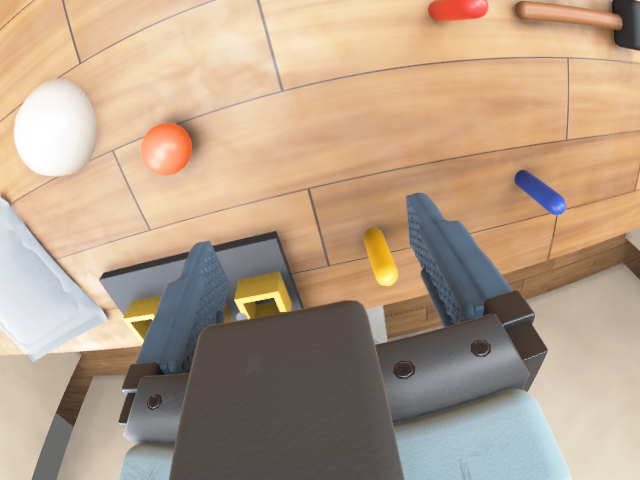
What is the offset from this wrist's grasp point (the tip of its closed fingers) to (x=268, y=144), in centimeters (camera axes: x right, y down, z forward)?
(-3.9, -8.2, 11.0)

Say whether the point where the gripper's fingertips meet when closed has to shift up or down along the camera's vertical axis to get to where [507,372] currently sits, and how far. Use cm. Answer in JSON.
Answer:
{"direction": "down", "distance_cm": 2.7}

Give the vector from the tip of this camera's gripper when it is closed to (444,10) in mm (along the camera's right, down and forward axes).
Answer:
(93, -165, 26)

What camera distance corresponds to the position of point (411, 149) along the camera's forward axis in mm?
277

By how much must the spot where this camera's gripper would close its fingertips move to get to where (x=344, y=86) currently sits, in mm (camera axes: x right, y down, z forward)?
(24, -124, 87)

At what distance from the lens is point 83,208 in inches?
11.16

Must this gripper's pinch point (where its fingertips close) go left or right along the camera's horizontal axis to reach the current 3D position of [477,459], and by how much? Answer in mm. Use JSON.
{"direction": "right", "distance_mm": 31}

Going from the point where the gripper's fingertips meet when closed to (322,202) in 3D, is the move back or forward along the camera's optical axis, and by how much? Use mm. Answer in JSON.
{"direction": "forward", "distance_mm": 143}

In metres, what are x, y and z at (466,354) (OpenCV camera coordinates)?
(0.032, 0.025, 0.063)

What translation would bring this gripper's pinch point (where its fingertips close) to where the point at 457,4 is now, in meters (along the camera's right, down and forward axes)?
(0.094, -0.155, 0.005)

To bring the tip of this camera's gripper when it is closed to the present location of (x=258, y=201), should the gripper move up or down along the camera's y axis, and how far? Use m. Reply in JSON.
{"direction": "up", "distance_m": 0.036}

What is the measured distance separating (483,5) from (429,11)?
0.225 ft

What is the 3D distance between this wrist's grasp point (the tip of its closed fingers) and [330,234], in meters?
0.163

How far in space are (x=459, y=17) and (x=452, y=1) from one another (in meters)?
0.012

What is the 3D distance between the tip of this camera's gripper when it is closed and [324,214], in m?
0.152

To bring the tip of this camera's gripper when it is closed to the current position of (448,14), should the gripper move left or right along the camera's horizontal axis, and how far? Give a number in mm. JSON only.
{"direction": "right", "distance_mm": 96}

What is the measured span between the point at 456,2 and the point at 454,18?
0.020m

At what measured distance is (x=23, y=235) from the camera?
28.8cm

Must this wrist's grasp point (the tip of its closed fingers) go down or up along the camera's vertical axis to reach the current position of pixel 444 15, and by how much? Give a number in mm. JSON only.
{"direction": "up", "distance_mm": 165}

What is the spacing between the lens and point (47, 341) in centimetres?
39.5
